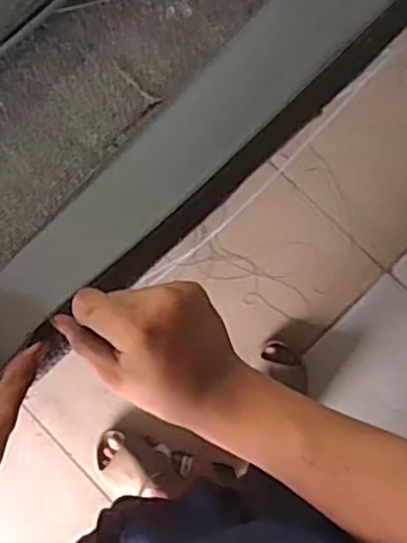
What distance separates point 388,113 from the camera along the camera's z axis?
1.553 metres

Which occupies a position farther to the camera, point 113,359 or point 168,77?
point 168,77

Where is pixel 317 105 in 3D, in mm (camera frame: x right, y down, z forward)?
(87, -131, 531)

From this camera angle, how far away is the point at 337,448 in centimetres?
42.1

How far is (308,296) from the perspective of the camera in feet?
5.041

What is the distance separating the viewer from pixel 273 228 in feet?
5.002

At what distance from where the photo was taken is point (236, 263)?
1494 mm

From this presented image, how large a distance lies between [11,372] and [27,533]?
43.88 inches

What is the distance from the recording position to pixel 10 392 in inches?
17.68

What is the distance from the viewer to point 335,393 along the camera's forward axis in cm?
151.7

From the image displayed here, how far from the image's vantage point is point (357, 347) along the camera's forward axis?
1.541 meters

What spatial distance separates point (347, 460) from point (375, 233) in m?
1.212

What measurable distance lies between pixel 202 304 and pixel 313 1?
0.806 ft

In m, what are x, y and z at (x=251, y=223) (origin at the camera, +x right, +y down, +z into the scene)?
(0.104, -0.108, 1.506)

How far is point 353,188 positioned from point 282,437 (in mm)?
1207

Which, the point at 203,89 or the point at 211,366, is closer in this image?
the point at 211,366

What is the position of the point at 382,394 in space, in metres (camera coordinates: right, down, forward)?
(0.392, 0.276, 1.524)

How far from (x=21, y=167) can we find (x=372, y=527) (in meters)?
0.353

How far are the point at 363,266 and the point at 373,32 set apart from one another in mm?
1077

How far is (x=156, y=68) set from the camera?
20.45 inches
